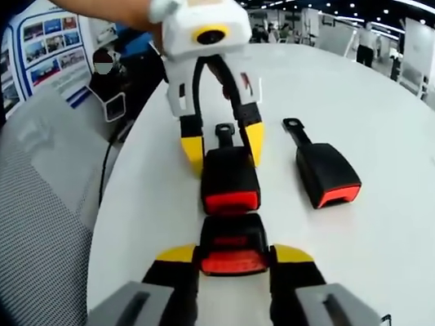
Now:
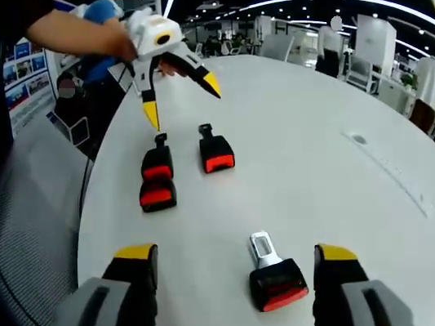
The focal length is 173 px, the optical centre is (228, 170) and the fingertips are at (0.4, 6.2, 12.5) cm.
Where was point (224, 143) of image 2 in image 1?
[347, 165]
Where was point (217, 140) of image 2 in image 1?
[332, 157]
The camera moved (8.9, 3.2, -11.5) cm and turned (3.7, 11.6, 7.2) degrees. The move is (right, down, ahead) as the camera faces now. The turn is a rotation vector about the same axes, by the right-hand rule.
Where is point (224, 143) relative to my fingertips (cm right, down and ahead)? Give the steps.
Match in image 1: (347, 165)
Lens distortion: too large to triangulate
Estimated depth ≈ 28.1 cm
Right of the camera = (x - centre x) · depth / focal length = (224 - 228) · 28.1 / 173 = -0.6 cm
Down from the camera = (y - centre y) · depth / focal length = (143 - 170) · 28.1 / 173 = -4.4 cm
From the fingertips = (right, down, depth) - fingertips = (-0.6, -4.4, 28.1) - (0.4, 6.2, 12.5) = (-1.0, -10.6, 15.6) cm
Would the fingertips close on that exact spot? no
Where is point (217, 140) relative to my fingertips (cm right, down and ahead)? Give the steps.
Match in image 1: (332, 157)
Lens distortion: too large to triangulate
Estimated depth ≈ 29.2 cm
Right of the camera = (x - centre x) · depth / focal length = (217 - 228) · 29.2 / 173 = -1.9 cm
Down from the camera = (y - centre y) · depth / focal length = (140 - 170) · 29.2 / 173 = -5.1 cm
From the fingertips = (right, down, depth) - fingertips = (-1.9, -5.1, 29.2) - (0.4, 6.2, 12.5) = (-2.3, -11.3, 16.7) cm
Would the fingertips close on that exact spot? no
